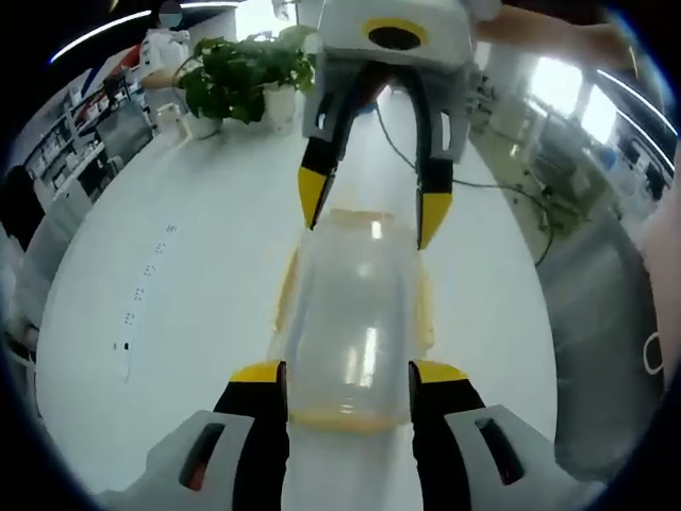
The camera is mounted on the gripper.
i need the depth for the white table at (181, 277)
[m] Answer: 0.246 meters
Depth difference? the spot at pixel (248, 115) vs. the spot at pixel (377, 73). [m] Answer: 0.307 meters
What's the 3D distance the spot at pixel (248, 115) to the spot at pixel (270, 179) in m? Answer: 0.223 meters
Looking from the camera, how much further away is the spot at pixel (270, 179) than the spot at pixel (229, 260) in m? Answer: 0.096 meters
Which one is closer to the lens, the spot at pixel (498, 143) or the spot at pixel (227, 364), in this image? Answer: the spot at pixel (227, 364)
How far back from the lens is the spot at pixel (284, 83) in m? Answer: 0.397 meters
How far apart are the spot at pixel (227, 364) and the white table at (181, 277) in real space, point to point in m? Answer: 0.142 meters
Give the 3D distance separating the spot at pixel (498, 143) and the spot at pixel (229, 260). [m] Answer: 3.533 meters
